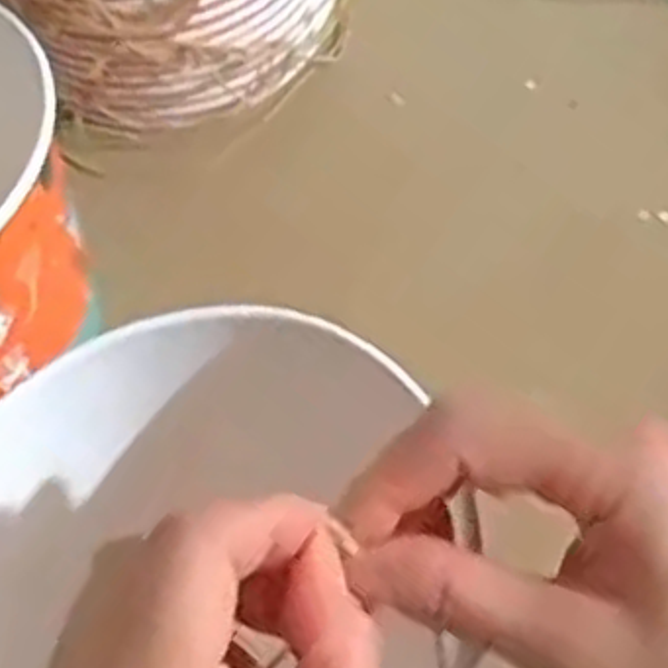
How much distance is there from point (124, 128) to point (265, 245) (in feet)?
0.306

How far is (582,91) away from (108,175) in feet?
0.738

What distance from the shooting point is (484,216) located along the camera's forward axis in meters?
0.541

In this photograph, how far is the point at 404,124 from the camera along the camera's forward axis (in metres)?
0.572

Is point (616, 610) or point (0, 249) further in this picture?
point (0, 249)

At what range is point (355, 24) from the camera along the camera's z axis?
0.596 m

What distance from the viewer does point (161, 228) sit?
21.03 inches

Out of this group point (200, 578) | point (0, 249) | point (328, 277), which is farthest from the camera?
point (328, 277)

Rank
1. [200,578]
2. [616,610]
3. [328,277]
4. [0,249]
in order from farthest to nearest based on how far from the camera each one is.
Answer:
[328,277] > [0,249] > [616,610] > [200,578]

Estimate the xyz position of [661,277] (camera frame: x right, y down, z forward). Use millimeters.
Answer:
(140, -24, 510)

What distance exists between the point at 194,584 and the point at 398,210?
1.131 ft

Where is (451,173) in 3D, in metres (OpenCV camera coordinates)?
(0.054, -0.074, 0.553)

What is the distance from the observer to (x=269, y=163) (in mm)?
563

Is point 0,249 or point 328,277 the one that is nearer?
point 0,249

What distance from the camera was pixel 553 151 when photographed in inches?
21.61

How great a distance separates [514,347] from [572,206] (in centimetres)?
7.9

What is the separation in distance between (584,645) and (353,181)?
33.1 cm

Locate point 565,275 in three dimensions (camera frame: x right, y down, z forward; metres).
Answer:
(0.100, -0.025, 0.519)

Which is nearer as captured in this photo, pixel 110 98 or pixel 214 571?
pixel 214 571

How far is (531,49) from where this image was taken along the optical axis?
579 mm

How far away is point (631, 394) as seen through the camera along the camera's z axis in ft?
1.566

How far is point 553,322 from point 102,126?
0.228m

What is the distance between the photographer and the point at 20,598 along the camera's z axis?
38.2cm
